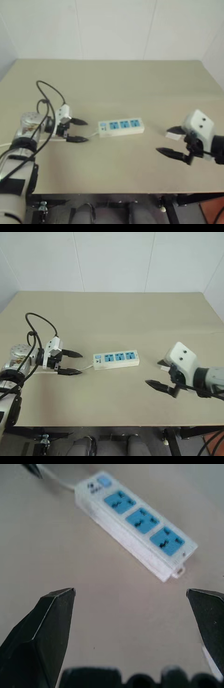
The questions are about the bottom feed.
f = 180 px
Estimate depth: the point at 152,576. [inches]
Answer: 9 inches
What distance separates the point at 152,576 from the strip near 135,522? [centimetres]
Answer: 7 centimetres
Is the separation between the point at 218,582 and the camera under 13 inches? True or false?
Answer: True
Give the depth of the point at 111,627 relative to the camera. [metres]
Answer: 0.20 metres
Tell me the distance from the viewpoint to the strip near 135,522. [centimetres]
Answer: 23 centimetres
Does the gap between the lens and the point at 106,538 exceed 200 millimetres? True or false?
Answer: True
